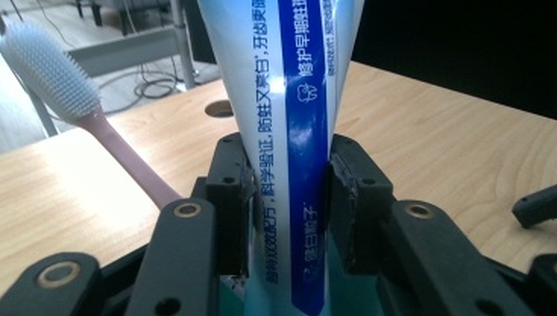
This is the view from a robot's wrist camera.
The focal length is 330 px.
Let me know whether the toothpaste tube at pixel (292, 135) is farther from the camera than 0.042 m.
yes
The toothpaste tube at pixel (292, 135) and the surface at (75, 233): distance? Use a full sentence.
A straight line from the toothpaste tube at pixel (292, 135) to the surface at (75, 233) would be 0.230 m long.
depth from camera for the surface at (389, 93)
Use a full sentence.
The z-distance from the camera to the surface at (389, 93) is 0.446 m.
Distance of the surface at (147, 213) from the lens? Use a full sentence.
The surface at (147, 213) lies at roughly 0.262 m from the camera.
